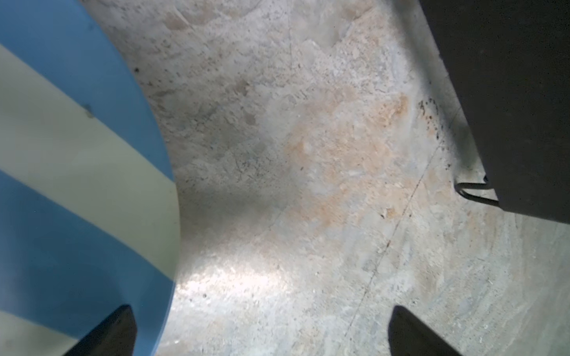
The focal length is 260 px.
The estimated distance from the surface at (228, 353) to the surface at (538, 274) is 14 inches.
The estimated distance from the surface at (257, 203) to the surface at (440, 150) is 6 inches.
The estimated distance from the surface at (242, 62) to the surface at (518, 29) is 4 inches.
From the viewpoint of this photo, the surface at (228, 353) is 5 inches away.
From where the picture was taken, the surface at (440, 150) is about 8 inches away.
Of the surface at (347, 313) and the surface at (242, 62), the more distant from the viewpoint is the surface at (347, 313).
Looking through the camera, the surface at (257, 203) is about 5 inches away.
